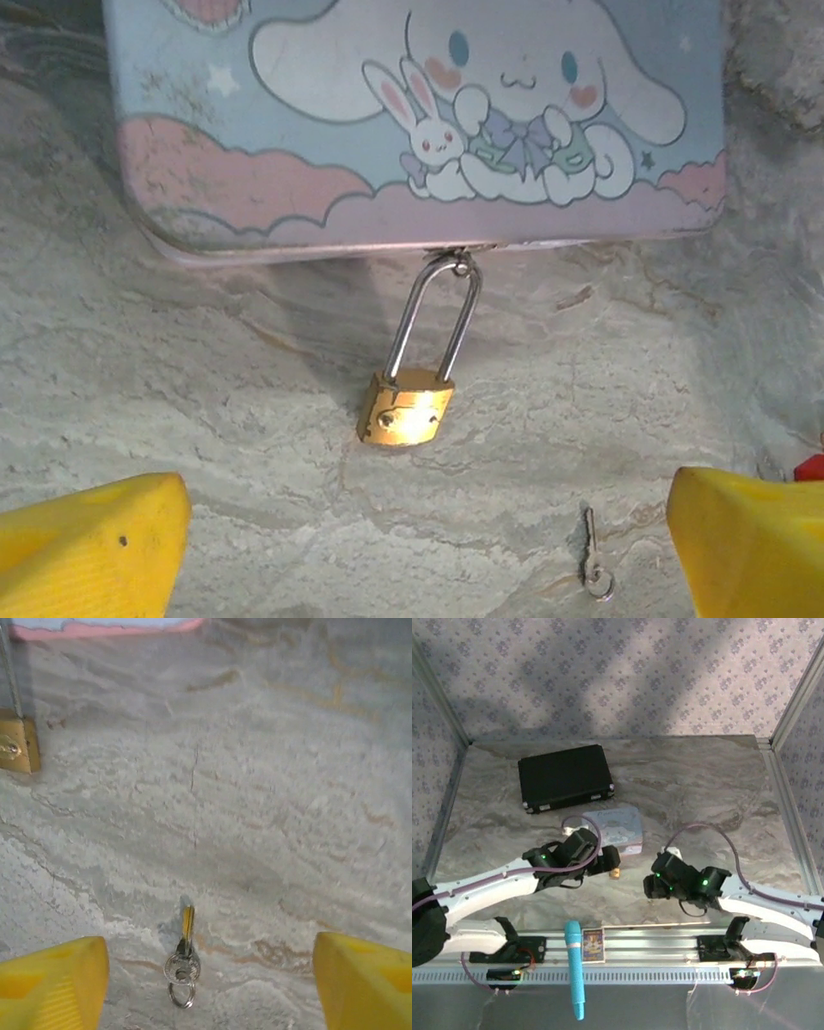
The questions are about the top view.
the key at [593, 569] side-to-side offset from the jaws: 0.081m to the right.
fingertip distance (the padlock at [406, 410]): 0.081m.
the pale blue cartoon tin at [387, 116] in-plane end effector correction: 0.009m to the left, 0.062m up.
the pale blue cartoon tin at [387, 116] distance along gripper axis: 0.049m.
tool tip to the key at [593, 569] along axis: 0.094m.
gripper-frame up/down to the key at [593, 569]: 0.143m down.
